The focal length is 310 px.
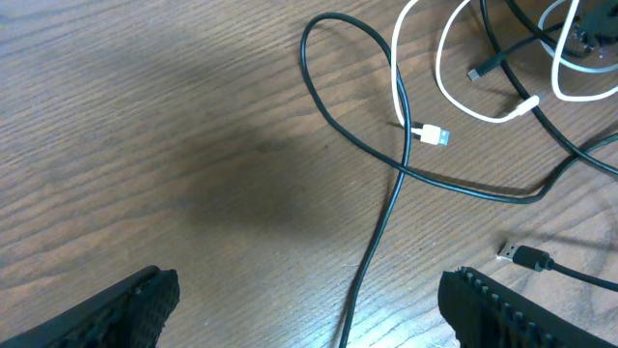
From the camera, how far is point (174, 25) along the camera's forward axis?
0.280m

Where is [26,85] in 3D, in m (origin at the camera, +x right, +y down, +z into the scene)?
(-0.239, -0.074, 0.260)

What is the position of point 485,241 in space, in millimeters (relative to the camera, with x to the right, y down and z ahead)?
(132, 51, 237)

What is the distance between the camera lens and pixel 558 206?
0.246 m

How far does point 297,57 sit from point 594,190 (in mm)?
268

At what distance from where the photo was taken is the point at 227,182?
24.3 centimetres

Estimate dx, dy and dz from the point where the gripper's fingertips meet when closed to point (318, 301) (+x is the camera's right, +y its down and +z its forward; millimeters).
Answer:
(6, 56, 127)

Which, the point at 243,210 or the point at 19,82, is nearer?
the point at 243,210

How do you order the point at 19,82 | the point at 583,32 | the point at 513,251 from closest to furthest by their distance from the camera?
the point at 583,32
the point at 513,251
the point at 19,82

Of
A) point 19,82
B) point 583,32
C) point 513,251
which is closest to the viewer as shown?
point 583,32

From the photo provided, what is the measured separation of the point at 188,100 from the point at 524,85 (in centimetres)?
29.2

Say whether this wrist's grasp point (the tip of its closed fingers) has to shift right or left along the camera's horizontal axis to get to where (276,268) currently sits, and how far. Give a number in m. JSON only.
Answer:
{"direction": "left", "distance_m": 0.024}

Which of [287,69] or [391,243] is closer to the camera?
[391,243]

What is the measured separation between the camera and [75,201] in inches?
9.27

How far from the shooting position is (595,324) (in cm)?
22.4

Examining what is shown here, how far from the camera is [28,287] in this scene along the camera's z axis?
21.9 cm

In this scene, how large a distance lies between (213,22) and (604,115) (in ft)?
1.158

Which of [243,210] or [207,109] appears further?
[207,109]

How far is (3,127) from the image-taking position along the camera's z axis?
0.250 m

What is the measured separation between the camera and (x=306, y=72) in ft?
0.879

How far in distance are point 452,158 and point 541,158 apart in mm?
75

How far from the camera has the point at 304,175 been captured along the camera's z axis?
0.247 meters

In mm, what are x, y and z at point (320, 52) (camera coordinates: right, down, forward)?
(8, -108, 277)

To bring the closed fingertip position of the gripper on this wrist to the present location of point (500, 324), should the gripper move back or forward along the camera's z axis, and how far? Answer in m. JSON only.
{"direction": "back", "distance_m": 0.018}

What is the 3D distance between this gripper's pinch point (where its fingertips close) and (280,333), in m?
0.144

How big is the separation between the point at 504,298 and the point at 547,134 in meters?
0.248

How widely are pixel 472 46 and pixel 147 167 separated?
0.299m
